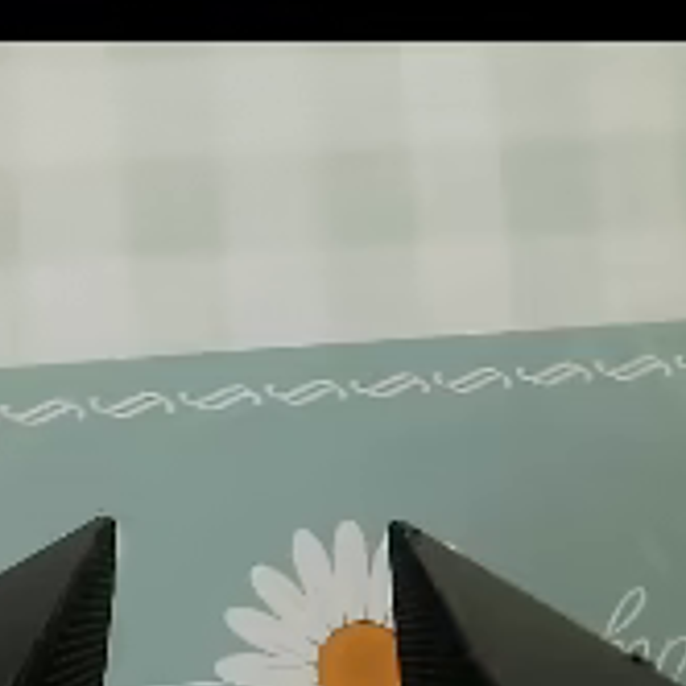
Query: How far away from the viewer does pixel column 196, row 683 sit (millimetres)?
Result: About 379 millimetres
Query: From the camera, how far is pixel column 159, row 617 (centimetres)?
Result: About 37.8 centimetres
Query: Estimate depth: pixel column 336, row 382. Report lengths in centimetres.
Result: About 39.9 centimetres
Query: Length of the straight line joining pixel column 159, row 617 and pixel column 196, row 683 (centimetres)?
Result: About 3.0 centimetres
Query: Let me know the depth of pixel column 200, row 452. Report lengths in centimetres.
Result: About 38.7 centimetres
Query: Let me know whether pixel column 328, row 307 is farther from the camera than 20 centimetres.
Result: Yes
